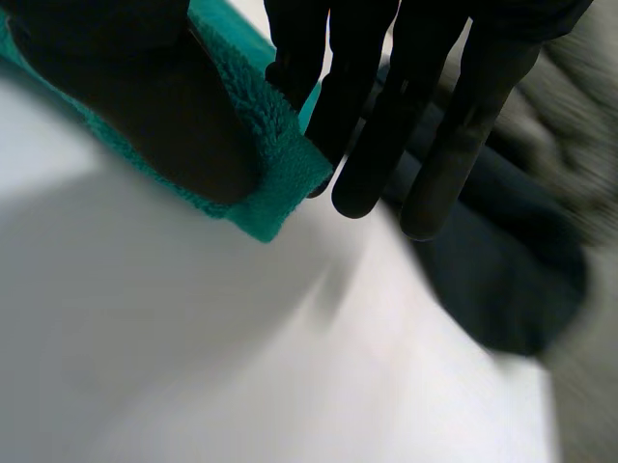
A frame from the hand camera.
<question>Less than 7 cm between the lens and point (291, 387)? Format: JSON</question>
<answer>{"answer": false}</answer>
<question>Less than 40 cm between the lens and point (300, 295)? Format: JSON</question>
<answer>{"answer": true}</answer>
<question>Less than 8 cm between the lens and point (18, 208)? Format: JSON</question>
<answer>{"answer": false}</answer>
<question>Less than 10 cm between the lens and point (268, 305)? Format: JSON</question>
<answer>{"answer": false}</answer>
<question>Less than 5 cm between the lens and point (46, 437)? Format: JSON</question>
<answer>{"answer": false}</answer>
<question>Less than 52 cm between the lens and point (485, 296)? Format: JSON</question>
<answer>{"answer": true}</answer>
